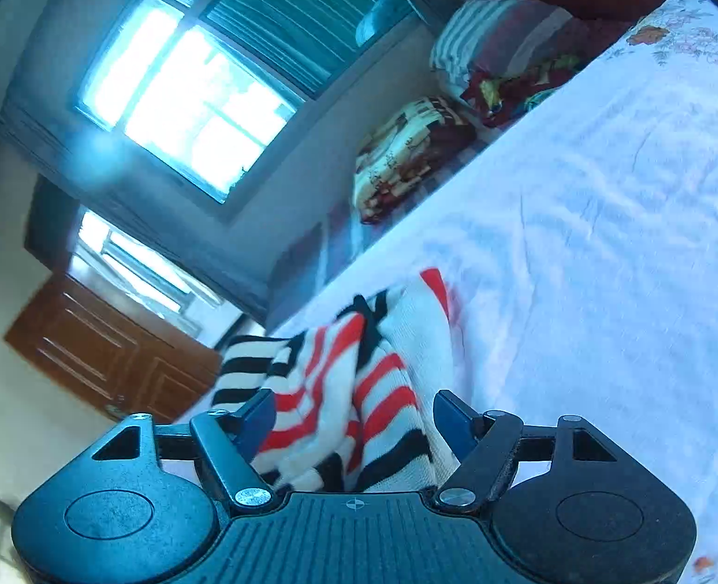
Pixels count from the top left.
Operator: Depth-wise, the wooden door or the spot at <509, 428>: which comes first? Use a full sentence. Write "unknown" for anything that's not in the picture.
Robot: From the camera's viewpoint, the closer of the wooden door and the spot at <509, 428> is the spot at <509, 428>.
